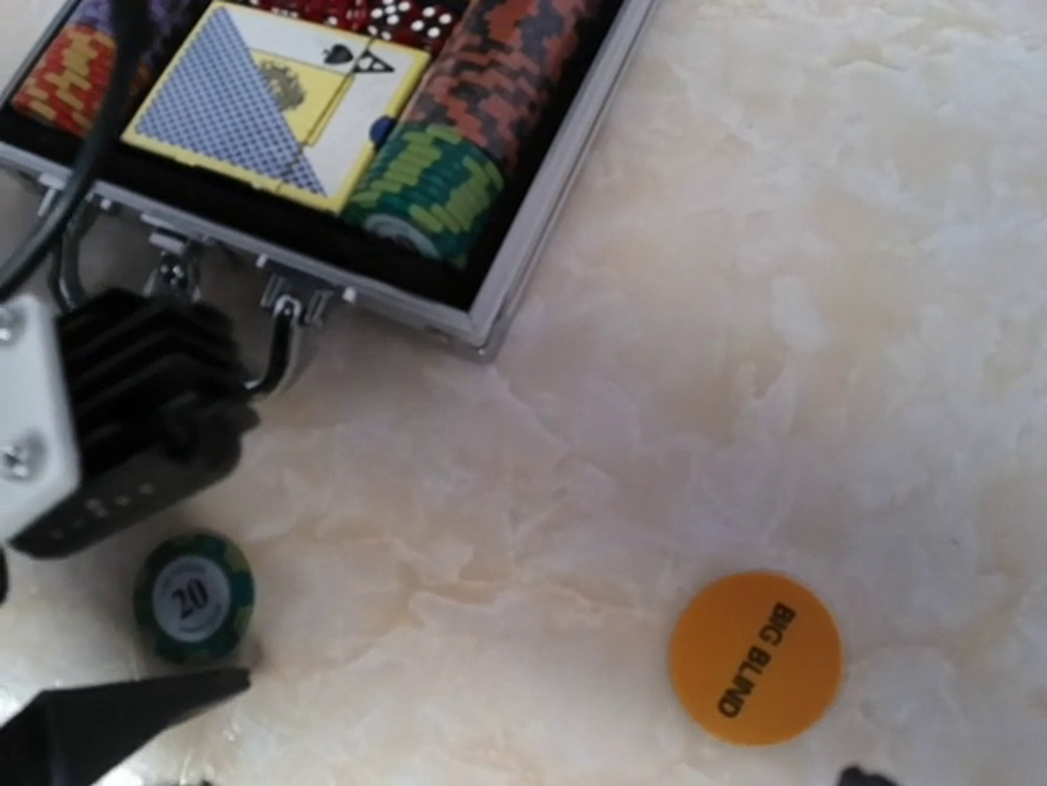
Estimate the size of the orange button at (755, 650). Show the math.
True size ~ 4.8 cm
Edges: (755, 573), (755, 744)
Size in pixels = 744 - 573 = 171 px
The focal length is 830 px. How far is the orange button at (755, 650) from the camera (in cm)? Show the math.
Distance from the camera = focal length * true size / size in pixels = 830 * 4.8 / 171 = 23.3 cm
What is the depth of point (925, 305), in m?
0.249
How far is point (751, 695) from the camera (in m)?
0.220
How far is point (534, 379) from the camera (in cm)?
25.3
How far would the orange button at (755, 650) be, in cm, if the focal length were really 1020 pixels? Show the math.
Distance from the camera = focal length * true size / size in pixels = 1020 * 4.8 / 171 = 28.6 cm
